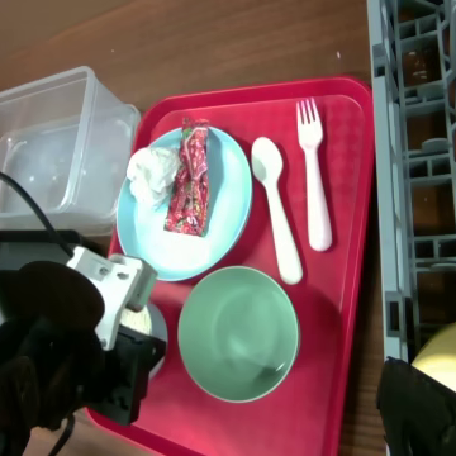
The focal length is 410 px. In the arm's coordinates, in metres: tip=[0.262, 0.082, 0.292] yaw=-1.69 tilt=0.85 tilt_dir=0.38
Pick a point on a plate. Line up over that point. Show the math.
Plate: pixel (181, 253)
Going straight down, the gripper lands at: (376, 359)
Error right in the picture ≈ -0.200 m
Error up in the picture ≈ 0.113 m
Picture right, in the arm's axes = (cos(yaw), sin(yaw)) = (cos(-1.69), sin(-1.69)) = (-0.119, -0.993)
Picture up, in the arm's axes = (-sin(yaw), cos(yaw)) = (0.993, -0.119)
Move = error right * picture right + error up * picture up = -0.200 * (-0.119, -0.993) + 0.113 * (0.993, -0.119) = (0.136, 0.185) m
Goal = tip + move = (0.262, 0.082) + (0.136, 0.185) = (0.398, 0.267) m
Length of the move = sqrt(0.136^2 + 0.185^2) = 0.230 m
Lined up before moving (within 0.02 m)? 0.230 >= 0.02, so no
